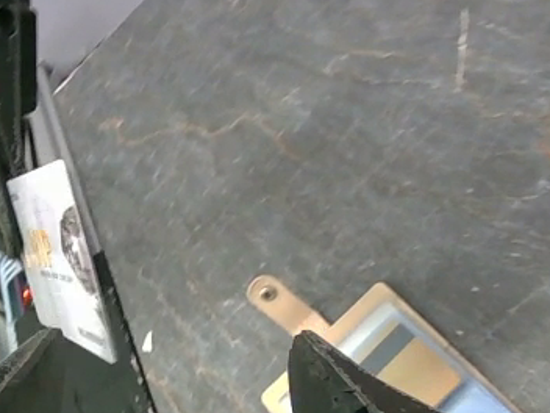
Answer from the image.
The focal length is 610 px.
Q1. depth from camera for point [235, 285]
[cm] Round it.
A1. 44 centimetres from the camera.

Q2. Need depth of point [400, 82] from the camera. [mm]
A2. 451 millimetres from the camera.

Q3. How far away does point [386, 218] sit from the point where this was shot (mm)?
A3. Roughly 403 millimetres from the viewpoint.

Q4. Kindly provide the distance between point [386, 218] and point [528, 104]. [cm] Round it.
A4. Roughly 10 centimetres in a straight line.

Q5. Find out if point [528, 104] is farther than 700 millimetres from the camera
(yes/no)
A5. No

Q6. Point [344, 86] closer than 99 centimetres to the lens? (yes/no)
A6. Yes

